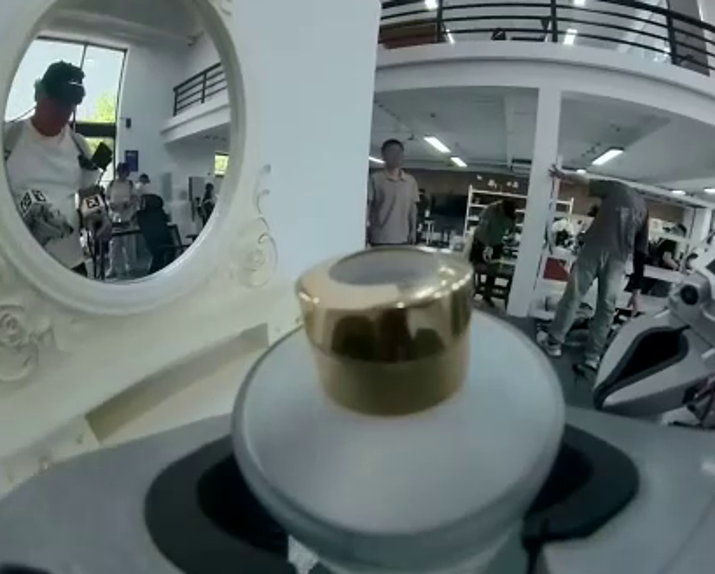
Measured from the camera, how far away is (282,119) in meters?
0.63

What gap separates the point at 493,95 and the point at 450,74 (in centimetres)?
61.1

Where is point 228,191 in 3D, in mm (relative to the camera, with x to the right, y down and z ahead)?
(-300, -215, 563)

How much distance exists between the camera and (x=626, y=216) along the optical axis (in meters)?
1.45

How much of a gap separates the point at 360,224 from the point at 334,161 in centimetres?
35.4

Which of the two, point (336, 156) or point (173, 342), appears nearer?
point (173, 342)

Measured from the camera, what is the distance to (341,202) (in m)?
1.00

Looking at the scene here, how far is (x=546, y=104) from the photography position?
1885 millimetres

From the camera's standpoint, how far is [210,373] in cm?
50.8

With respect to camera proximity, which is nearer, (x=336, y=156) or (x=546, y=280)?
(x=336, y=156)

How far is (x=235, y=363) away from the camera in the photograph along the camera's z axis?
552 mm

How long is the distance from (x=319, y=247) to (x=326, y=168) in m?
0.28

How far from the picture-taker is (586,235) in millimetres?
1643

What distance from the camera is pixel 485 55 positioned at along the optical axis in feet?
6.59

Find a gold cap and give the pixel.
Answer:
(385, 326)

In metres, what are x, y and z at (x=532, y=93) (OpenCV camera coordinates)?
(1.853, -2.123, 2.098)

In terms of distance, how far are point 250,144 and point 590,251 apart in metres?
2.30
